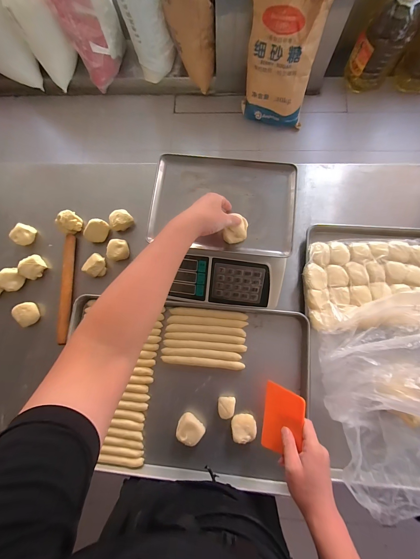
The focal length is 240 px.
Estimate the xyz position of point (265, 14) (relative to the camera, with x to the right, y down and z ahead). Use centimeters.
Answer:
(26.8, -127.5, 116.4)

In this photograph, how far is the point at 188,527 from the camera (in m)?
0.30

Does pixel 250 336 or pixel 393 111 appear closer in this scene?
pixel 250 336

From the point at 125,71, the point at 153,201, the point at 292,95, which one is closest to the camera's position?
the point at 153,201

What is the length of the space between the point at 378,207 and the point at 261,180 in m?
0.39

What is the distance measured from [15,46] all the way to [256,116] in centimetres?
158.9

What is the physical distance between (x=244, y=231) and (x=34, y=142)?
2.01 metres

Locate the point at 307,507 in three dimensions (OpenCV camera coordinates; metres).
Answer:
(0.157, 0.368, 0.390)

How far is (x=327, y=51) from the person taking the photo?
1.48 m

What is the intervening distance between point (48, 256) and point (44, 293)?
10.7cm

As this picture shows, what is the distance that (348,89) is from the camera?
172.4 centimetres

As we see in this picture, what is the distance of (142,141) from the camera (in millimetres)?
1814

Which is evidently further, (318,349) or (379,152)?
(379,152)

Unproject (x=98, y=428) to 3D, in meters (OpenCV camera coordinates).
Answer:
(-0.108, 0.146, 0.236)

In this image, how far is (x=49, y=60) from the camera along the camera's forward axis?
1616 millimetres

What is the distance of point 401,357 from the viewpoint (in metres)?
0.44

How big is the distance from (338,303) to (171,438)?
1.697 ft

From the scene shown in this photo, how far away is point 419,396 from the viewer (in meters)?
0.38

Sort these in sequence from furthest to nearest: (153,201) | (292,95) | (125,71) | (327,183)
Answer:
(125,71)
(292,95)
(327,183)
(153,201)

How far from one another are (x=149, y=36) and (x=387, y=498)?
2233 millimetres

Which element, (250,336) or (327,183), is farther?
(327,183)

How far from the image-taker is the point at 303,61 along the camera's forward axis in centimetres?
130.8

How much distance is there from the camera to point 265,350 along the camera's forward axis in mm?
609
